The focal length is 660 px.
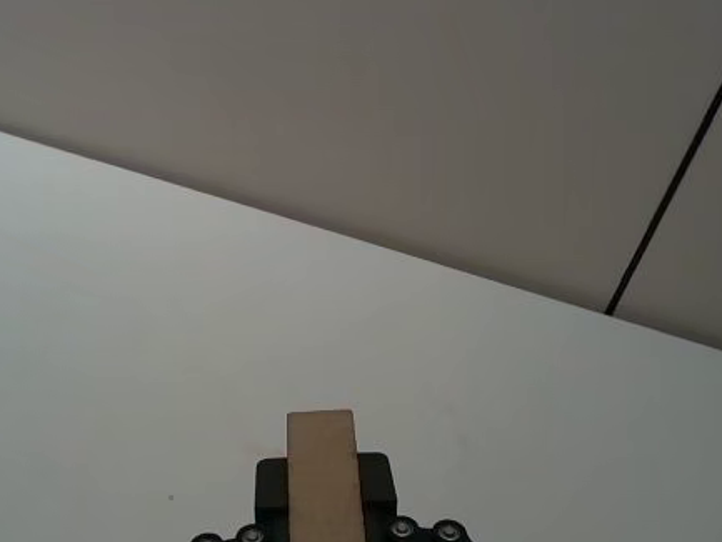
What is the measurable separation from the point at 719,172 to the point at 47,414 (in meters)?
0.369

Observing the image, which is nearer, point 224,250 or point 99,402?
point 99,402

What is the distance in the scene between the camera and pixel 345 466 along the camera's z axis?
0.154 metres

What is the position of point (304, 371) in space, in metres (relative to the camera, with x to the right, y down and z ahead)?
(-0.029, 0.052, 0.334)

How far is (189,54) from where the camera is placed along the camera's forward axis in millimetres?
414

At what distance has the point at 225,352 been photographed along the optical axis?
332 mm

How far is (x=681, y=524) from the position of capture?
310 millimetres

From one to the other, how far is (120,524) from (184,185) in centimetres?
26.9

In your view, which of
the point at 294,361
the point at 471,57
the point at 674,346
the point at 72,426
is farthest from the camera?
the point at 674,346

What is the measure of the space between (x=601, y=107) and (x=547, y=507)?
21.6 centimetres

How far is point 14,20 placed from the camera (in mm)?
431

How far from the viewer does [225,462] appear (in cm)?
28.2

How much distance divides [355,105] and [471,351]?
0.533 feet

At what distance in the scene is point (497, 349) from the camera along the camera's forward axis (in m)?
0.380

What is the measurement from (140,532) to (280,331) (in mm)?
134

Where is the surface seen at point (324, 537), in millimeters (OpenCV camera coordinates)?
(-8, 59, 142)

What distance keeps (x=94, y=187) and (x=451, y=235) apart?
0.769 feet

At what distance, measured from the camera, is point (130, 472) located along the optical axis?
0.267 metres

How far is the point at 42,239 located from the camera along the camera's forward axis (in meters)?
0.369

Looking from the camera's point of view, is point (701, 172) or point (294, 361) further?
point (701, 172)

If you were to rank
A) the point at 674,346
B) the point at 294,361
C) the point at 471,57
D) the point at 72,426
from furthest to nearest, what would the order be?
the point at 674,346 → the point at 471,57 → the point at 294,361 → the point at 72,426

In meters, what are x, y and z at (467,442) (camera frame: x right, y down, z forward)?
(0.052, 0.084, 0.321)

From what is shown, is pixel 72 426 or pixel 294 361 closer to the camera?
pixel 72 426
